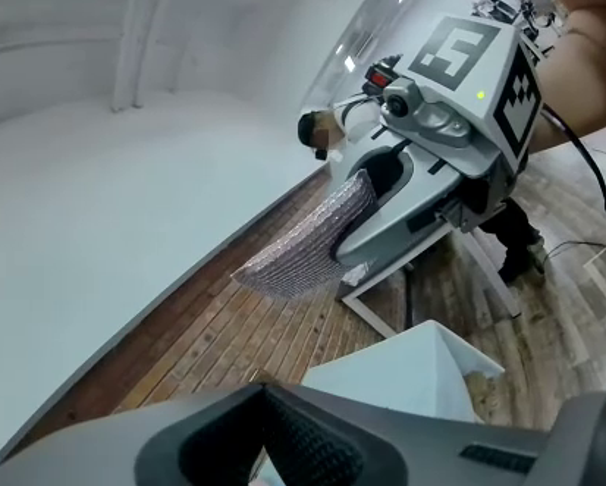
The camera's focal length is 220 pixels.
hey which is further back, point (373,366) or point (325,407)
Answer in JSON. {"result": "point (373,366)"}
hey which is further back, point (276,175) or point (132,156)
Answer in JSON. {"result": "point (276,175)"}
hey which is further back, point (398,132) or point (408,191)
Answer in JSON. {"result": "point (398,132)"}
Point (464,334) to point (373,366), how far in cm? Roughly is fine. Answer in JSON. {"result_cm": 118}
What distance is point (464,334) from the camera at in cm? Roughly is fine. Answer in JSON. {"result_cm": 136}
